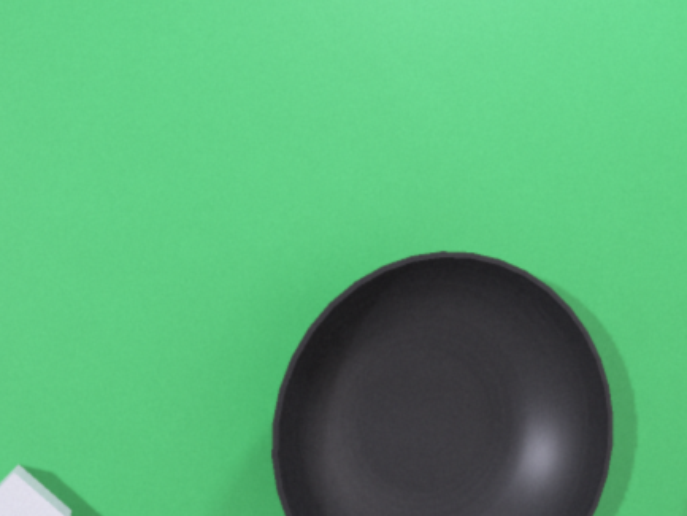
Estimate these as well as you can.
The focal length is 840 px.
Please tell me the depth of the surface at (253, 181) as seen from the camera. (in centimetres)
43 cm
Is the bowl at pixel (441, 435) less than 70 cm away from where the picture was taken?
yep
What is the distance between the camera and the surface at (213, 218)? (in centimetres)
43 cm
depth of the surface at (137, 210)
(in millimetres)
417 mm
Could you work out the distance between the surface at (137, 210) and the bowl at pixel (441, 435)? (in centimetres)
20 cm
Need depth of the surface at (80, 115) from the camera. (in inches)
16 in
